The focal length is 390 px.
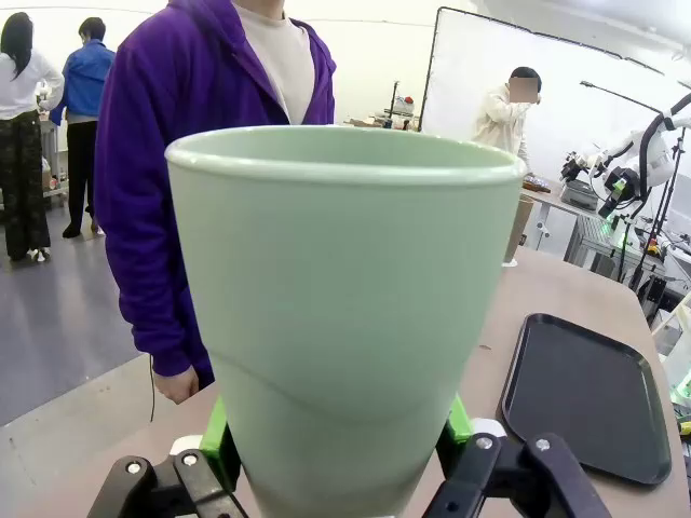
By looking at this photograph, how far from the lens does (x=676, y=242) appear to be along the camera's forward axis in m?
1.712

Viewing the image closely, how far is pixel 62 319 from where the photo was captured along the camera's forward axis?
1.958 metres

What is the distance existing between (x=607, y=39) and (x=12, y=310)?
525.6 centimetres

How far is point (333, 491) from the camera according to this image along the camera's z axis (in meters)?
0.089

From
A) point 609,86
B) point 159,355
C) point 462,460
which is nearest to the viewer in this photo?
point 462,460

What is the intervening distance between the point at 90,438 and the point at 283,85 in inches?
61.91

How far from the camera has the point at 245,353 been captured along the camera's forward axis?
71 mm

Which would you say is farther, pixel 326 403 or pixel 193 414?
pixel 193 414

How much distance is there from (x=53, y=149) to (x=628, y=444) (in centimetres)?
460.3

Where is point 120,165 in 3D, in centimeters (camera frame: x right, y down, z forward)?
(-31.2, -14.3, 48.3)

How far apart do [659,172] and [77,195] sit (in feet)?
11.743

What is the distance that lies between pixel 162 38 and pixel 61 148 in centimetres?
432.1

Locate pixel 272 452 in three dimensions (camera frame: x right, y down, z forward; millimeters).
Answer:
(-16, 44, 85)

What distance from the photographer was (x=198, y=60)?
0.477m

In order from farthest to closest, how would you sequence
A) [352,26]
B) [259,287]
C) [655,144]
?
1. [352,26]
2. [655,144]
3. [259,287]

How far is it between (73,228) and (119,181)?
307.3 cm

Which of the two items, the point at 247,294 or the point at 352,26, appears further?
the point at 352,26

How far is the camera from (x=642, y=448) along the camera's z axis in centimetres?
34.7

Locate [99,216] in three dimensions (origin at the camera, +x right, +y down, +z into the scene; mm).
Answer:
(-365, -76, 515)

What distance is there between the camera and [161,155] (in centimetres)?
51.1

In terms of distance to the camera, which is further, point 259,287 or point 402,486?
point 402,486

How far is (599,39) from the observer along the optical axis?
8.569ft

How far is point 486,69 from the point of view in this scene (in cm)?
296.2
